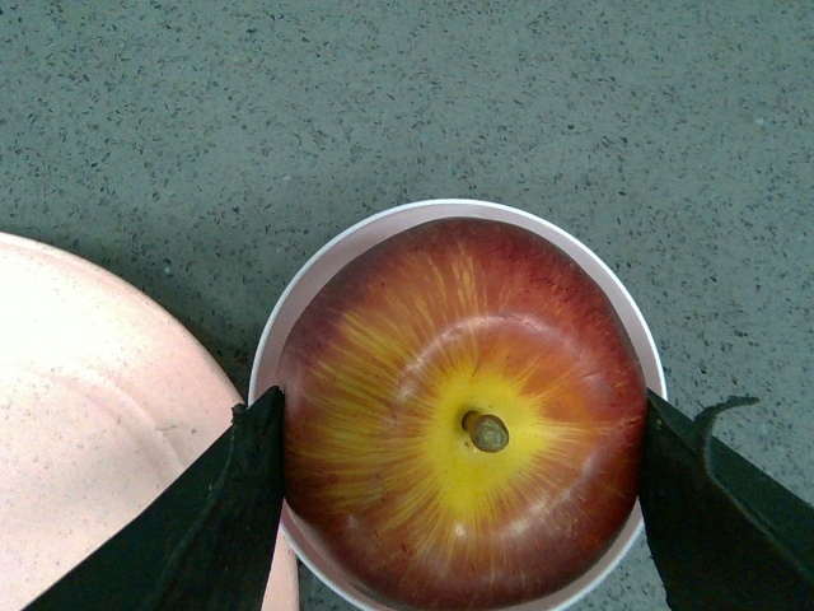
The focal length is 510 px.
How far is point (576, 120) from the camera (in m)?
0.221
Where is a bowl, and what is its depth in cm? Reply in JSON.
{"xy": [383, 225], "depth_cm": 15.2}
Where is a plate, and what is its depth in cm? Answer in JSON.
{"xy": [115, 397], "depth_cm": 16.5}
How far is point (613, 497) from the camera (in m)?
0.087
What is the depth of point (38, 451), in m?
0.159
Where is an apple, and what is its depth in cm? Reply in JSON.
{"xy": [462, 378], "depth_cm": 8.4}
